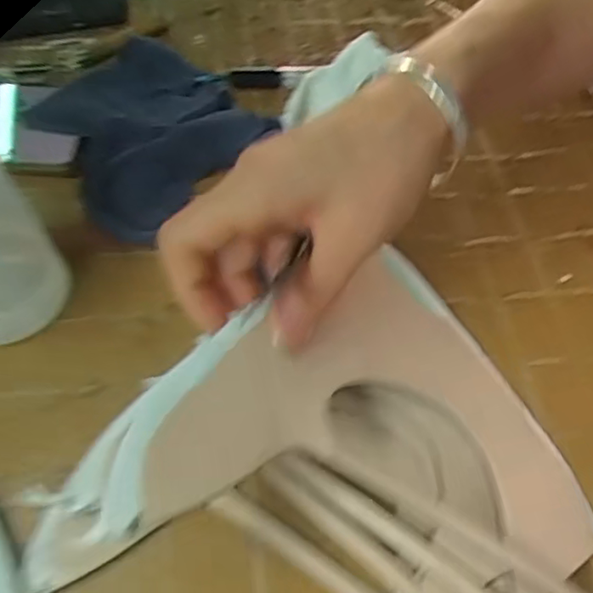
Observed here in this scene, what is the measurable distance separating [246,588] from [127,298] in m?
0.161

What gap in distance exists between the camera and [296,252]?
0.786 ft

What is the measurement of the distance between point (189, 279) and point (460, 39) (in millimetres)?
152

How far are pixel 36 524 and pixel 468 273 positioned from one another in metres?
0.253

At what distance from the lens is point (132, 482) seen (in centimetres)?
19.6

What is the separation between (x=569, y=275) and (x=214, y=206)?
22.3 cm

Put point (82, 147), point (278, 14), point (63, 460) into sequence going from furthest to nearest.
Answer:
1. point (278, 14)
2. point (82, 147)
3. point (63, 460)

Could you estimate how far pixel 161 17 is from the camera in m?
0.460

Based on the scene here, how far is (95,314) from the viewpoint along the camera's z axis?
0.325m

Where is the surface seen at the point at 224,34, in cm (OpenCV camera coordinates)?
(-5.5, -20.0, 46.2)

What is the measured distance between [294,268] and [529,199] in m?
0.210

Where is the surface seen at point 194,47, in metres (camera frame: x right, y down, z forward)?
(-0.076, -0.187, 0.452)

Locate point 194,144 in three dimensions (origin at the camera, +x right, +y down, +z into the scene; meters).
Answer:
(-0.063, -0.093, 0.372)

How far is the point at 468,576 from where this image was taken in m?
0.248

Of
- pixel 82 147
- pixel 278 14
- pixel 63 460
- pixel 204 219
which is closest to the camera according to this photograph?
pixel 204 219

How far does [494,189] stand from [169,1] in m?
0.300

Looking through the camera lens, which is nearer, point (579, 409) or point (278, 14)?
point (579, 409)

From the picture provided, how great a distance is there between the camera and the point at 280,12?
47.4 cm

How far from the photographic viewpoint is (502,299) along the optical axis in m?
0.339

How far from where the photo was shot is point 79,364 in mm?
308

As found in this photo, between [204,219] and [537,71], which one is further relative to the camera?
[537,71]

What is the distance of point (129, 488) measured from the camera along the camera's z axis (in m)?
0.195

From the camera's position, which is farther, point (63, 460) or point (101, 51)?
point (101, 51)
